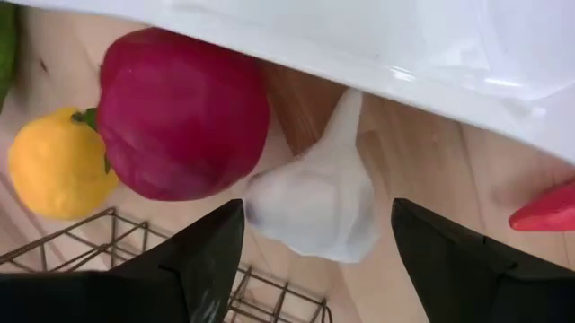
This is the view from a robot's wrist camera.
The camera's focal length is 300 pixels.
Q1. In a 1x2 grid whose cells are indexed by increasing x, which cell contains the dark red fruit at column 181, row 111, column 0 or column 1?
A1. Column 0

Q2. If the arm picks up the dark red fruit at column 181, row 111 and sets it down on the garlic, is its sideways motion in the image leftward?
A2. No

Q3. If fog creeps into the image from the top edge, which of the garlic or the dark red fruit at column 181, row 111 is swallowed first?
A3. The dark red fruit

